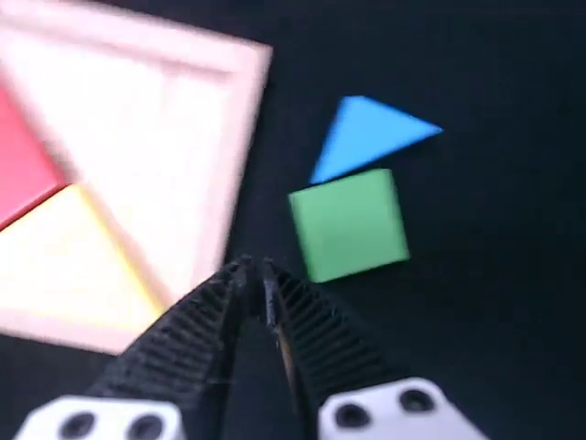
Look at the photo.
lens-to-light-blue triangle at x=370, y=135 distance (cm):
15.5
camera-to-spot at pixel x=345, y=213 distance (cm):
15.8
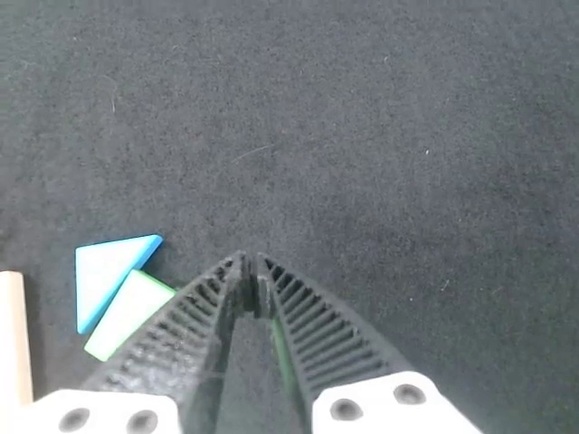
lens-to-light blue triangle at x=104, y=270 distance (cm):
16.6
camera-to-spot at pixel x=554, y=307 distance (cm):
15.6
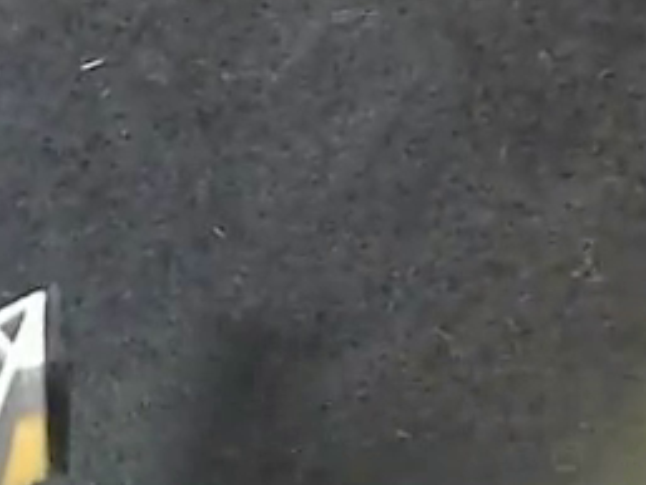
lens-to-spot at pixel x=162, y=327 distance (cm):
14.8
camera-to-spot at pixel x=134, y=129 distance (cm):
15.2
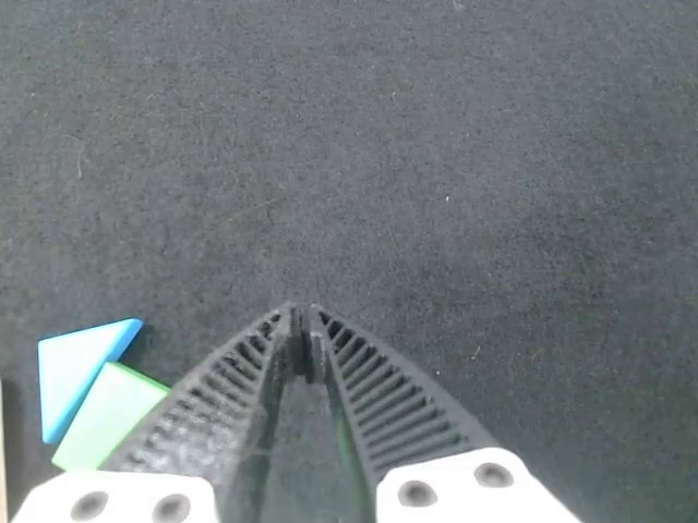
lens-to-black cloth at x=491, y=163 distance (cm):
18.0
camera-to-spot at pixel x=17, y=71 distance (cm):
20.9
